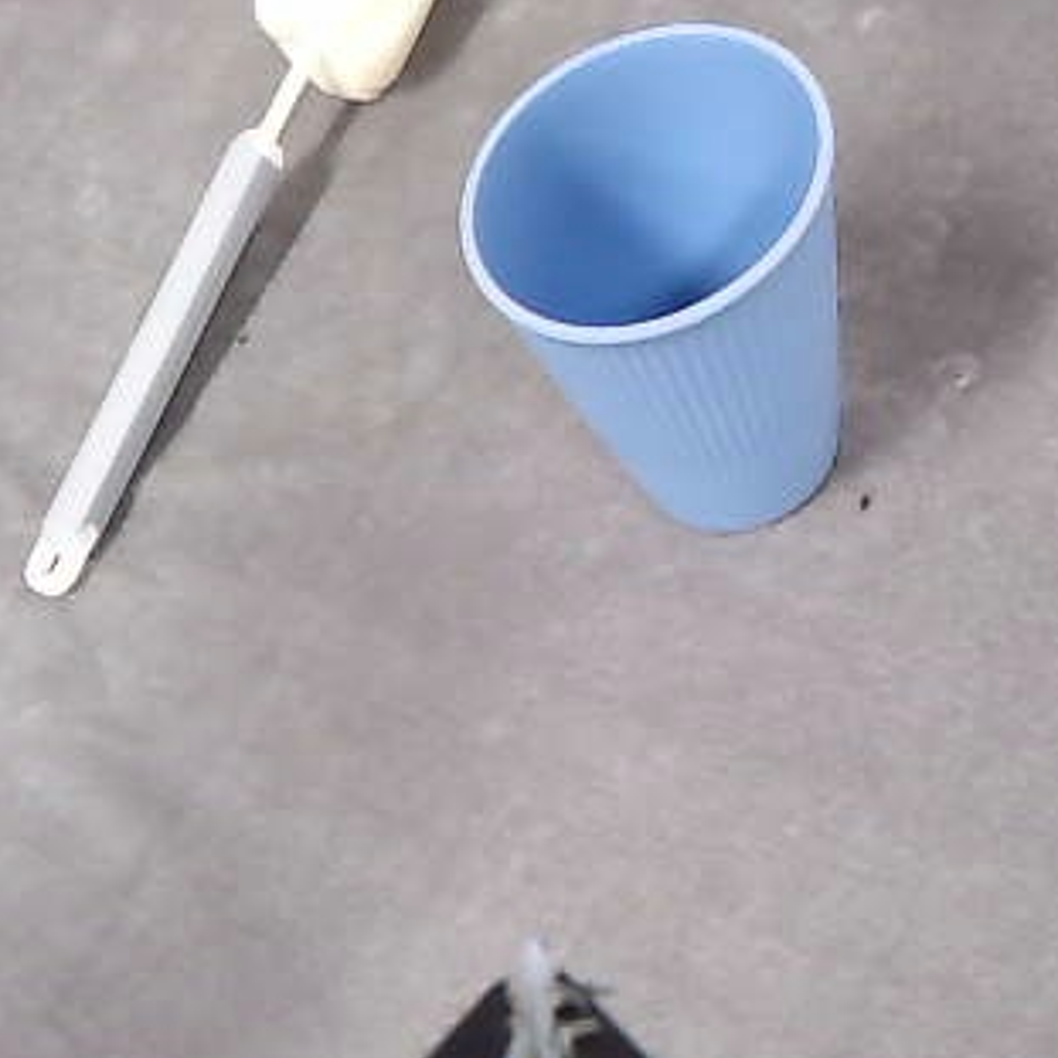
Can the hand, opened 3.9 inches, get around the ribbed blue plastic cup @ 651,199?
yes
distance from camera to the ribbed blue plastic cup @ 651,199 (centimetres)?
38.2 centimetres
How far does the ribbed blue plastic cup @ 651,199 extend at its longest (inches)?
4.4 inches
